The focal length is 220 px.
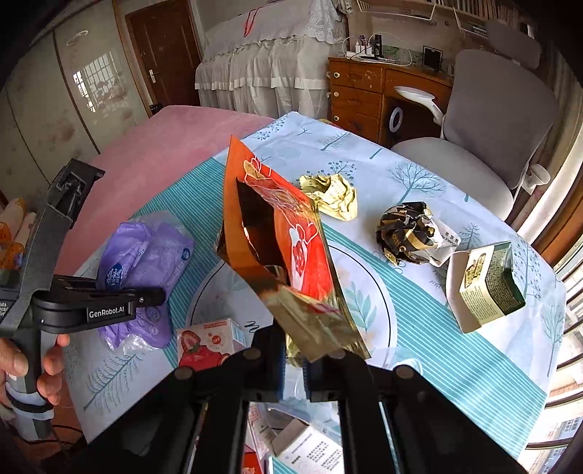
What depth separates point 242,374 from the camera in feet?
0.22

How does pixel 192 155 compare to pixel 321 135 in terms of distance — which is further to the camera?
pixel 192 155

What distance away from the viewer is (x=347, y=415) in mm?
49

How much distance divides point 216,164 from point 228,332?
0.32 meters

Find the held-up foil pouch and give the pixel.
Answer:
[288, 263]

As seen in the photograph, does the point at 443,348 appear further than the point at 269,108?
No

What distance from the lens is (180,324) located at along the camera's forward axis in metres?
0.20

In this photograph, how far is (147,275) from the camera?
186mm

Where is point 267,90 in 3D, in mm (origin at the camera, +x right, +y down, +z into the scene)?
(-169, -1103, 1235)

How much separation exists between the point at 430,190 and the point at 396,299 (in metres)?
0.19

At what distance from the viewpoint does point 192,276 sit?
9.22 inches

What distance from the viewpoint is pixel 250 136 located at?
1.332 feet

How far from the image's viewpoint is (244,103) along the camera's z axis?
1434 mm

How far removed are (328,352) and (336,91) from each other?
1368 mm

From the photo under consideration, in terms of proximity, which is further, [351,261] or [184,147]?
[184,147]

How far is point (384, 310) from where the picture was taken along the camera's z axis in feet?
0.62

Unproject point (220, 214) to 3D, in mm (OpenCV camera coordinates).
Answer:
(-97, -49, 286)

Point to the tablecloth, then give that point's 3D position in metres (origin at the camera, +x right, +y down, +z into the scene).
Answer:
(419, 292), at (0.126, 0.040, 0.193)

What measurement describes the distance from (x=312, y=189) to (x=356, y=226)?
0.07 m
